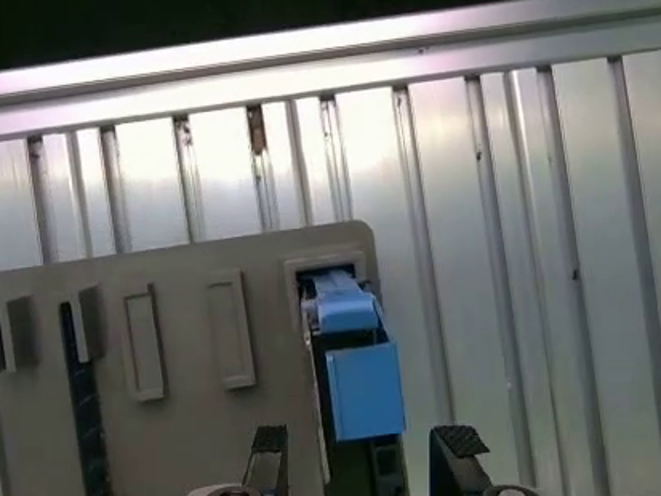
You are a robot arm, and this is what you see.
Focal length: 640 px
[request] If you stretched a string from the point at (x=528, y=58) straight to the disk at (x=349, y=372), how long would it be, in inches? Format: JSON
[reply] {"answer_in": 9.1}
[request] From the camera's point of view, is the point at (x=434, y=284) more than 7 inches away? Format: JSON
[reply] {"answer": true}
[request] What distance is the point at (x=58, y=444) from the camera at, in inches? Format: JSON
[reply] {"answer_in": 13.3}
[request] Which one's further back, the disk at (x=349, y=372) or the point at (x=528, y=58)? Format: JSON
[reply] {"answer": "point at (x=528, y=58)"}
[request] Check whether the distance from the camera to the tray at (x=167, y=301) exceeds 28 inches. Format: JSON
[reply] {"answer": false}
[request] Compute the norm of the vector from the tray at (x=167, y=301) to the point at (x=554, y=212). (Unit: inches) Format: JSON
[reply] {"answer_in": 8.4}
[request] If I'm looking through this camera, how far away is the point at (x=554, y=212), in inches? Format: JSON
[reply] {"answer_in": 13.7}
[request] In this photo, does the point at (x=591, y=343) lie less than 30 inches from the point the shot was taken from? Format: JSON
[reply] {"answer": true}
